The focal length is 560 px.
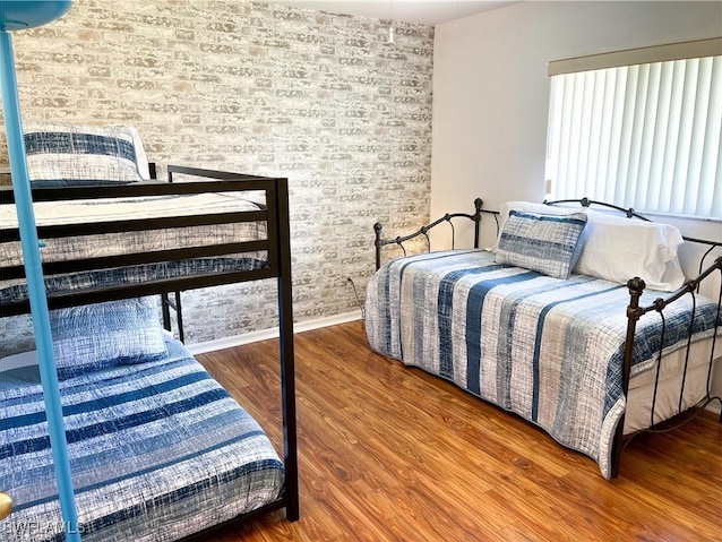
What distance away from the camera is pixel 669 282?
9.09 ft

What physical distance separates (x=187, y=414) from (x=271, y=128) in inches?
82.1

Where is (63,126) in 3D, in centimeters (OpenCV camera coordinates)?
(-137, -67, 256)

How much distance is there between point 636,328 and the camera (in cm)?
225

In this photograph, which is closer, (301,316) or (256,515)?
(256,515)

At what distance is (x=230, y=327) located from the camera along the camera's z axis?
12.0 ft

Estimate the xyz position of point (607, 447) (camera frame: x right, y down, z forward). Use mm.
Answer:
(968, 694, 2183)

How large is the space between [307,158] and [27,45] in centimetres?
166

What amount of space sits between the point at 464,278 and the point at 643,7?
5.45 feet

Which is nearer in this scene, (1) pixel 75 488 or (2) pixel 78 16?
(1) pixel 75 488

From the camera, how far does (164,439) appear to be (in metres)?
1.90

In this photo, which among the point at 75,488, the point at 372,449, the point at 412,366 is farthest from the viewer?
the point at 412,366

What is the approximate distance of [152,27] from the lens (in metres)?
3.07

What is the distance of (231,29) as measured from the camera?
330 centimetres

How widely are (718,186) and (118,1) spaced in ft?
10.5

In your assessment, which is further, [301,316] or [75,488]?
[301,316]

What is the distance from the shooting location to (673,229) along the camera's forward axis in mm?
2739

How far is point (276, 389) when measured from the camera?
3.06m

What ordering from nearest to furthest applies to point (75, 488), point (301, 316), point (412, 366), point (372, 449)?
point (75, 488), point (372, 449), point (412, 366), point (301, 316)

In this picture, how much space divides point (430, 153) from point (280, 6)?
1.54 meters

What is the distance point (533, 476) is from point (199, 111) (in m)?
2.64

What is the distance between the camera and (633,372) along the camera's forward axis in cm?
221

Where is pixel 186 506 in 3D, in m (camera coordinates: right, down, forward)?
(-0.54, 0.72, 1.71)
